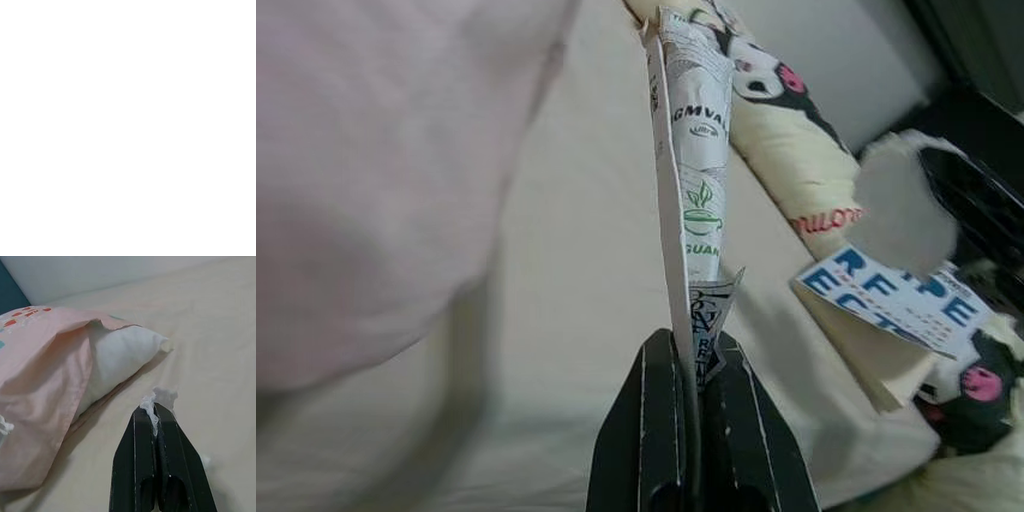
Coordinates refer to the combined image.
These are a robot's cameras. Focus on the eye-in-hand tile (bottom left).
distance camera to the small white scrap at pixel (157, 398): 0.114 metres.
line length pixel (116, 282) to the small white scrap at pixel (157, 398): 0.942 metres.
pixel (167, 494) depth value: 0.069 metres.
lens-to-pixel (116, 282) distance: 0.938 metres.
